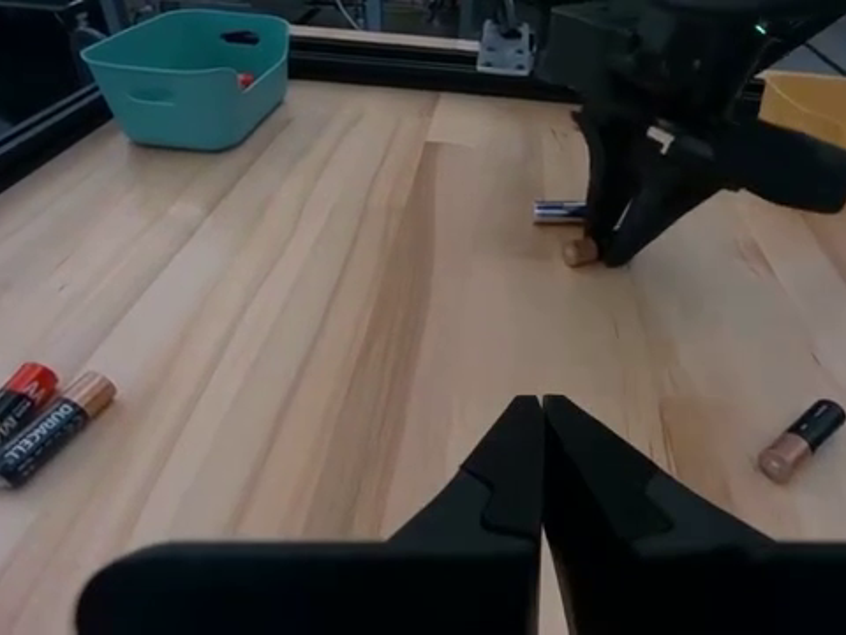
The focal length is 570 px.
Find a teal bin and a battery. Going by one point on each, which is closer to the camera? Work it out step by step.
Teal bin: at (210, 50), depth ≈ 49.3 cm
Battery: at (74, 408), depth ≈ 21.6 cm
Comparison: 21.6 < 49.3
Closer to the camera: battery
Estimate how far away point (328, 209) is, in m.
0.364
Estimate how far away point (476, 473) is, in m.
0.072
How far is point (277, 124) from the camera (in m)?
0.459
